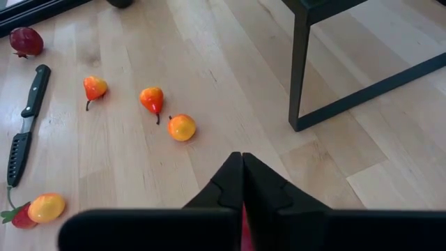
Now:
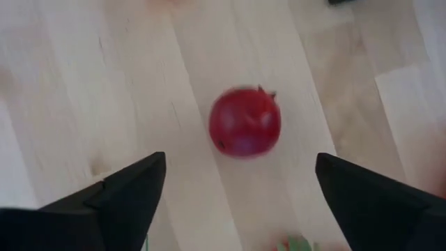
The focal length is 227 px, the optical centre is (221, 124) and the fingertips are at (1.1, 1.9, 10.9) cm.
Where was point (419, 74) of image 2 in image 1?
[384, 170]
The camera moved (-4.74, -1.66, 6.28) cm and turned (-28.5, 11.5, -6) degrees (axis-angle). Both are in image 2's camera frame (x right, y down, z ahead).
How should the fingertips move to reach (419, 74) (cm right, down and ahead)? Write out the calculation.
Same point in image 1: (384, 170)
Lens distortion: small
Without the rotation = (384, 170) rotated by (28.5, -11.5, 6) degrees = (324, 69)
Shift in x = 324 - 419 = -95 px
Pixels from centre = 324 - 221 = 103 px
Depth = (focal length · move right - pixels from centre · move ahead) / shift = (227 · (-4.74) - 103 · 6.28) / (-95) = (-1075.98 - 646.84) / (-95) = -1722.82 / (-95) = 18.1 cm
Right of the camera ≈ 16.0 cm
Down from the camera ≈ -4.1 cm
From the fingertips = (right, down, depth) - fingertips = (16.0, -4.1, 18.1) - (1.1, 1.9, 10.9) = (14.9, -6.0, 7.2) cm
Would closing now pinch that exact spot? no
